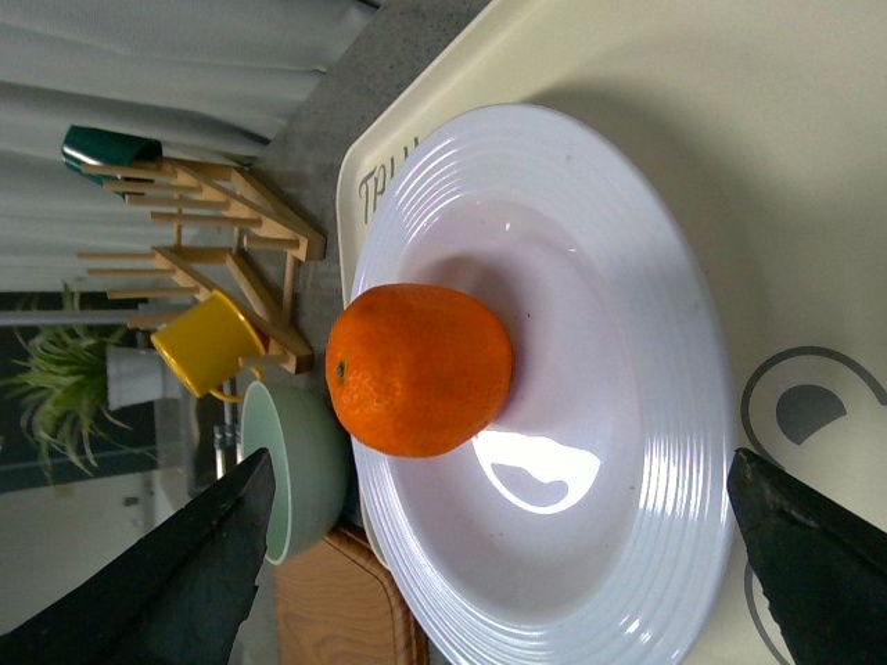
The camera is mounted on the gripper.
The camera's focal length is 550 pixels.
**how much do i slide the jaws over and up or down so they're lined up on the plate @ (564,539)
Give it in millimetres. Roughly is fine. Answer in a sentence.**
37 millimeters right and 100 millimeters down should do it.

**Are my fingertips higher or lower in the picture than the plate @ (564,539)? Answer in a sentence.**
The fingertips are higher in the picture.

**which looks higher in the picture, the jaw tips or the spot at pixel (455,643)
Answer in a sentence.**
In the picture, the jaw tips appear higher than the spot at pixel (455,643).

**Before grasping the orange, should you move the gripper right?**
nope

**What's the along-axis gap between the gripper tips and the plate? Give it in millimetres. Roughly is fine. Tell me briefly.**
Approx. 66 millimeters.

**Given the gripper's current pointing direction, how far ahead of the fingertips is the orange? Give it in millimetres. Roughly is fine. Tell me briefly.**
Approximately 95 millimeters.

